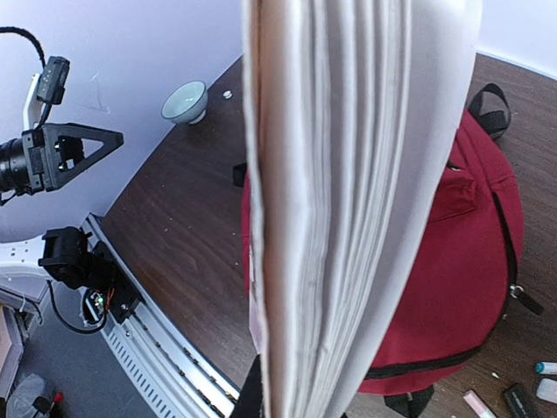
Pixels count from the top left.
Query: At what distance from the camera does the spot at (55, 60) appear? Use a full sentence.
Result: The distance from the camera to the spot at (55, 60) is 22.8 centimeters.
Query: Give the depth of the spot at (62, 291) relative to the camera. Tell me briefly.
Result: The spot at (62, 291) is at a depth of 54.0 centimeters.
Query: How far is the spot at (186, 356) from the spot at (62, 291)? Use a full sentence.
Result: The vector from the spot at (186, 356) to the spot at (62, 291) has a length of 40.1 centimeters.
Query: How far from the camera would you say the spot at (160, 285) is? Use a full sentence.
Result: Measured from the camera, the spot at (160, 285) is 44.9 centimeters away.
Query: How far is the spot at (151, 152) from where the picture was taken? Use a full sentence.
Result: Along the camera's viewing axis, the spot at (151, 152) is 64.2 centimeters out.
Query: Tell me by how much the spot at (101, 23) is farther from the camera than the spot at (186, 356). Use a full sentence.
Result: The camera's distance to the spot at (101, 23) is greater than its distance to the spot at (186, 356) by 7.9 centimeters.
